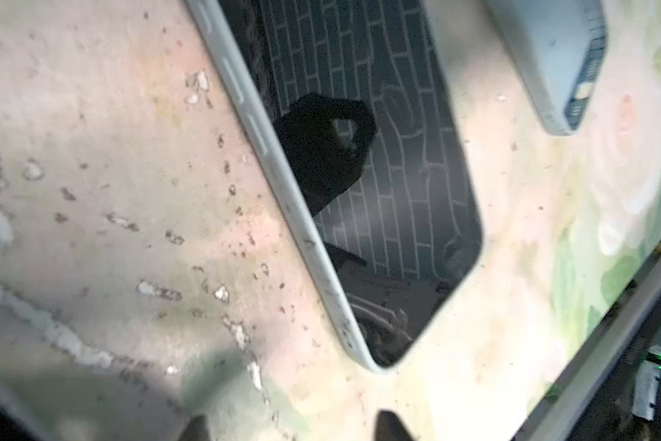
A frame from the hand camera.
Question: Please report the distance between the fingertips and the phone case at (211,24). Tell me briefly.
Answer: 88mm.

